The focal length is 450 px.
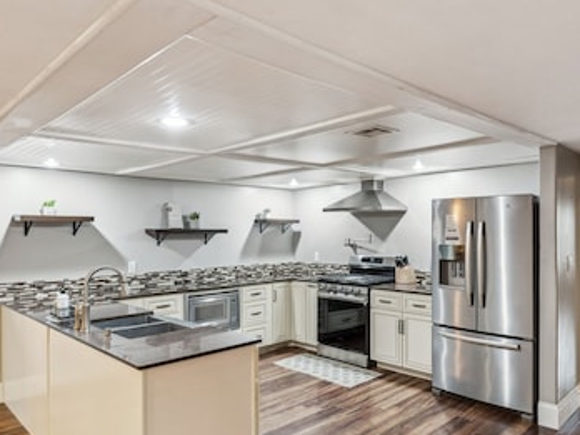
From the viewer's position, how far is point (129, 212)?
5452 millimetres

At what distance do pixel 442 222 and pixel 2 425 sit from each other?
13.4ft

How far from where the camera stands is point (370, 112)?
256 cm

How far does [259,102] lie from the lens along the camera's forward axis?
2490mm

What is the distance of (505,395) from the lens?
11.5 ft

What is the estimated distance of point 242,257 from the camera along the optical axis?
648 centimetres

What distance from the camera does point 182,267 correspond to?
5.90 metres

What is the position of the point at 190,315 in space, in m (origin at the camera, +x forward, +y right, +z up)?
(5.14, -1.07, -1.11)

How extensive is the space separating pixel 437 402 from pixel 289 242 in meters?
3.64

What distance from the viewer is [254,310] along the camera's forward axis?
5.65m

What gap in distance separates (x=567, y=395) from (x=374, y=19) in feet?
11.5

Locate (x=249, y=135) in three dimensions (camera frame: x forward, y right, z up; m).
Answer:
(3.27, -0.27, 0.57)

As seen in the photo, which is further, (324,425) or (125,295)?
(125,295)

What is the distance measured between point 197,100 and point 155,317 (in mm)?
1686

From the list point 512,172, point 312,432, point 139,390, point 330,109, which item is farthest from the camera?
point 512,172

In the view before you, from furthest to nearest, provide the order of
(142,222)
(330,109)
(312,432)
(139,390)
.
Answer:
1. (142,222)
2. (312,432)
3. (330,109)
4. (139,390)

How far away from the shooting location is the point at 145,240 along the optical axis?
5591 millimetres

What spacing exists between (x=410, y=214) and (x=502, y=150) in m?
1.78

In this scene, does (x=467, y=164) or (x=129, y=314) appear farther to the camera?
(x=467, y=164)

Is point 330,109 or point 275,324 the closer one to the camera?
point 330,109

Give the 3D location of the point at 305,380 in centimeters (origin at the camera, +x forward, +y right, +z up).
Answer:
(457, 19, -169)

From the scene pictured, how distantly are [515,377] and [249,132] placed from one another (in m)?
2.87

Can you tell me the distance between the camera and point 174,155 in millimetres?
4073
